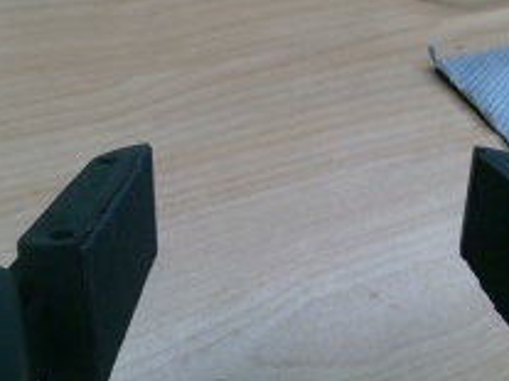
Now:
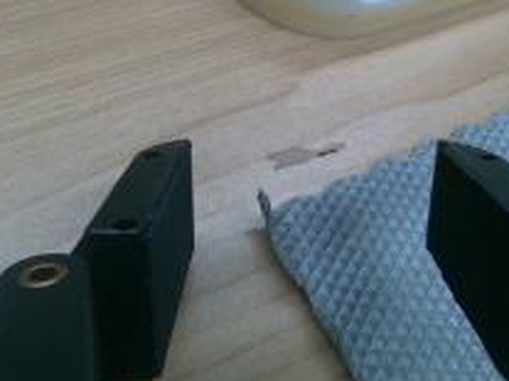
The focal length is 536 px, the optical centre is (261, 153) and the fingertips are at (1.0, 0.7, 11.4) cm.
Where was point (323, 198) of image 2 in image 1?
[458, 58]
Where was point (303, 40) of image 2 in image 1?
[440, 6]
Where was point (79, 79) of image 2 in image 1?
[328, 16]
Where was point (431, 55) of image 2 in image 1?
out of view
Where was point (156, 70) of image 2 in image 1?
[363, 14]
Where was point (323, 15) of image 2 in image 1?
out of view
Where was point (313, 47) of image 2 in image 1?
[446, 9]
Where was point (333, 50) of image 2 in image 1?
[457, 10]
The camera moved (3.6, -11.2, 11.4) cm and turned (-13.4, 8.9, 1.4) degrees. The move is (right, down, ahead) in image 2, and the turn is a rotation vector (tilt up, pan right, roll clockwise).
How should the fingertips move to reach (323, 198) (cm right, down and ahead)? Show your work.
Match in image 1: (458, 58)
Lens distortion: small
With the camera's turn undone = (458, 58) rotated by (13.4, -8.9, -1.4) degrees = (374, -76)
Parallax in y = -76 − 198 = -274 px
Pixels from centre = -76 − 153 = -229 px
Depth = (focal length × move down − pixels from centre × move ahead) / parallax = (536 × (-11.2) − (-229) × 11.4) / (-274) = (-6003.2 − (-2610.6)) / (-274) = -3392.6 / (-274) = 12.4 cm
Right of the camera = (x − centre x) × depth / focal length = (323 − 261) × 12.4 / 536 = 1.4 cm
Down from the camera = (y − centre y) × depth / focal length = (198 − 153) × 12.4 / 536 = 1.0 cm
From the fingertips = (right, down, depth) − fingertips = (1.4, 1.0, 12.4) − (1.0, 0.7, 11.4) = (0.4, 0.3, 1.0) cm
If I closed now, would that point be between the fingertips? maybe
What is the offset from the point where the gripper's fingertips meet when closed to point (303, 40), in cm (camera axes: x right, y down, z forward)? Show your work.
Match in image 1: (440, 6)
Lens distortion: small
With the camera's turn undone = (440, 6) rotated by (13.4, -8.9, -1.4) degrees = (358, -135)
Parallax in y = -135 − 40 = -175 px
Pixels from centre = -135 − 153 = -288 px
Depth = (focal length × move down − pixels from centre × move ahead) / parallax = (536 × (-11.2) − (-288) × 11.4) / (-175) = (-6003.2 − (-3283.2)) / (-175) = -2720 / (-175) = 15.5 cm
Right of the camera = (x − centre x) × depth / focal length = (303 − 261) × 15.5 / 536 = 1.2 cm
Down from the camera = (y − centre y) × depth / focal length = (40 − 153) × 15.5 / 536 = -3.3 cm
From the fingertips = (right, down, depth) − fingertips = (1.2, -3.3, 15.5) − (1.0, 0.7, 11.4) = (0.2, -4.0, 4.1) cm
If I closed now, would that point be between the fingertips? no
